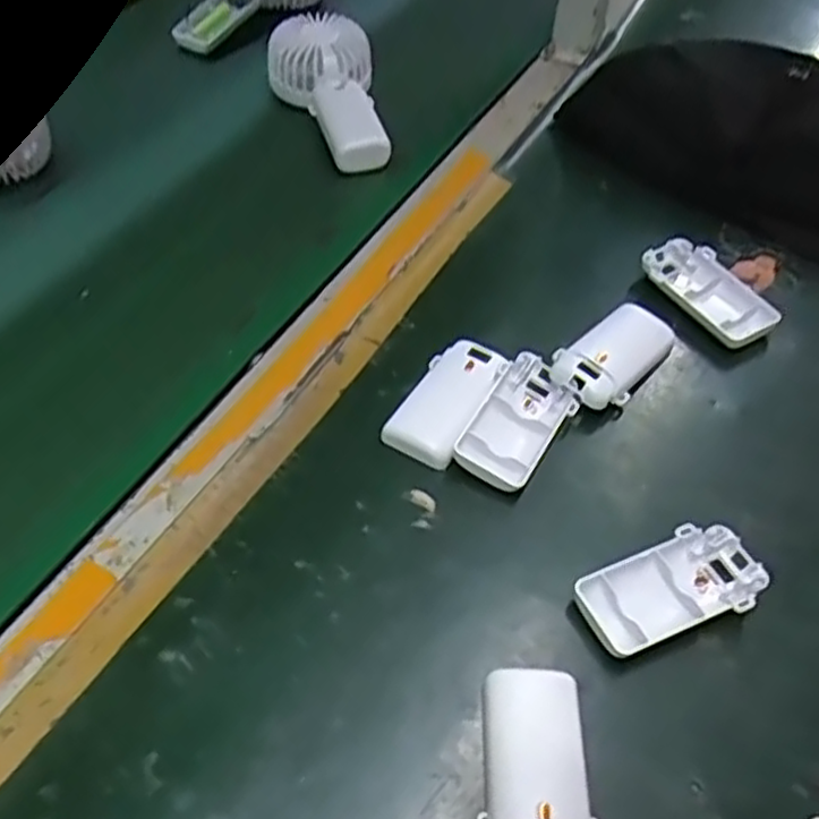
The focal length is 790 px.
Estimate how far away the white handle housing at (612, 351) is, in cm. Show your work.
Edges: (657, 316), (579, 403)
Real size ≈ 7.3 cm
Apparent size = √((657 − 579)² + (403 − 316)²) = 117 px
Depth = focal length × real size / apparent size = 790 × 7.3 / 117 = 49.3 cm
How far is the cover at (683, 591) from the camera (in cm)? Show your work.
Edges: (591, 632), (748, 551)
Real size ≈ 9.0 cm
Apparent size = √((748 − 591)² + (632 − 551)²) = 177 px
Depth = focal length × real size / apparent size = 790 × 9.0 / 177 = 40.2 cm
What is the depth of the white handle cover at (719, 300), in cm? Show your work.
Edges: (659, 244), (761, 339)
Real size ≈ 9.4 cm
Apparent size = √((761 − 659)² + (339 − 244)²) = 139 px
Depth = focal length × real size / apparent size = 790 × 9.4 / 139 = 53.4 cm
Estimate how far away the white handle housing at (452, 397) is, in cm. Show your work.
Edges: (478, 344), (407, 457)
Real size ≈ 8.0 cm
Apparent size = √((478 − 407)² + (457 − 344)²) = 133 px
Depth = focal length × real size / apparent size = 790 × 8.0 / 133 = 47.5 cm
